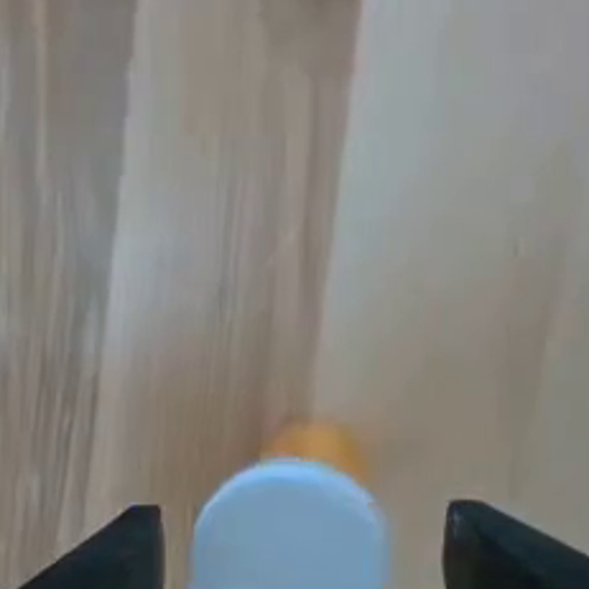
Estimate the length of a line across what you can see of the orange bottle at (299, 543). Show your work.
Actual size ≈ 2.6 cm
Opposite edges: (189, 543), (388, 543)
Apparent size = 388 - 189 = 199 px
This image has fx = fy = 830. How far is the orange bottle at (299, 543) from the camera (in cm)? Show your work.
Distance from the camera = focal length · actual size / apparent size = 830 · 2.6 / 199 = 10.8 cm
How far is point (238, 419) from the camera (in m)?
0.169
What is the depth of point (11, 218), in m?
0.171
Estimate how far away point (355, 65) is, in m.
0.158
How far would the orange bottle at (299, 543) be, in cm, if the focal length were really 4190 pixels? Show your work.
Distance from the camera = focal length · actual size / apparent size = 4190 · 2.6 / 199 = 54.7 cm
